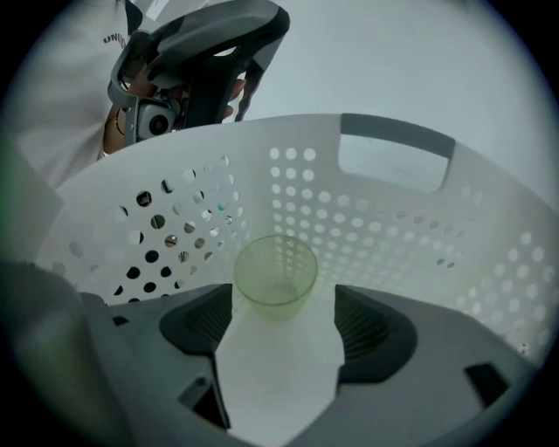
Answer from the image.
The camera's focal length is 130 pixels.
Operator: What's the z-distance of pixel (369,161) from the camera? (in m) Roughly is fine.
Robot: Roughly 0.39 m from the viewpoint.
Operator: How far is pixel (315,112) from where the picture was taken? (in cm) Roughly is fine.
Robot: 38 cm.
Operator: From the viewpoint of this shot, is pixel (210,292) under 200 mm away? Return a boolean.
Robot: true
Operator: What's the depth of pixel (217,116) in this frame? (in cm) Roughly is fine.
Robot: Somewhere near 8 cm.
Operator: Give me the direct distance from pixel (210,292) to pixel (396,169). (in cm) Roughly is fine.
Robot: 57 cm
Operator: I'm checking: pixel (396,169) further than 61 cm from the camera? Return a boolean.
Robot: false
